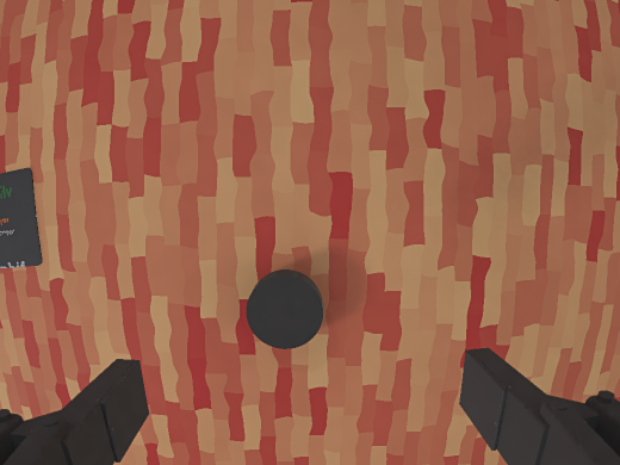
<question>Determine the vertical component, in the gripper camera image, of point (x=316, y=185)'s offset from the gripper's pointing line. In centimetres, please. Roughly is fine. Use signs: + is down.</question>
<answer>-6</answer>
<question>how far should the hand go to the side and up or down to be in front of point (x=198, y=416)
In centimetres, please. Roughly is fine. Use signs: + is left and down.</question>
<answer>(6, 6)</answer>
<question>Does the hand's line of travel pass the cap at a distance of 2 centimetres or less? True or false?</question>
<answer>True.</answer>
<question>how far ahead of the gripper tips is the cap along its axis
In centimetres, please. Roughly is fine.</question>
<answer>7</answer>
